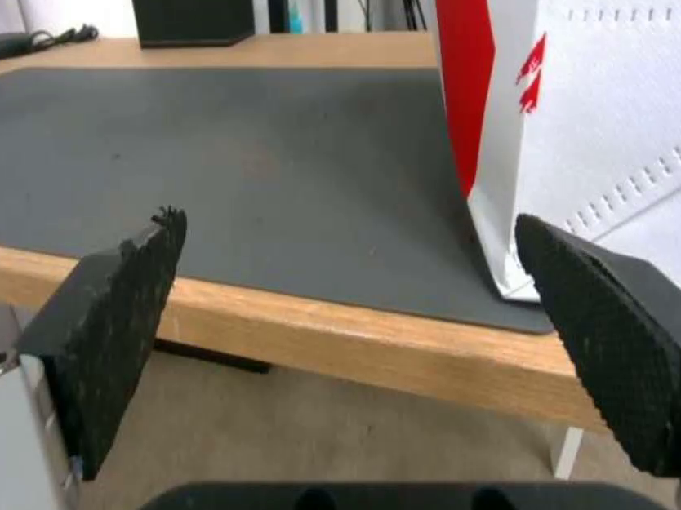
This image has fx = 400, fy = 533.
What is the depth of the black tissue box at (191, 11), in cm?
78.6
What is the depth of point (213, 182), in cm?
33.6
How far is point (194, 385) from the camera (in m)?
1.242
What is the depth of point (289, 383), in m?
1.214
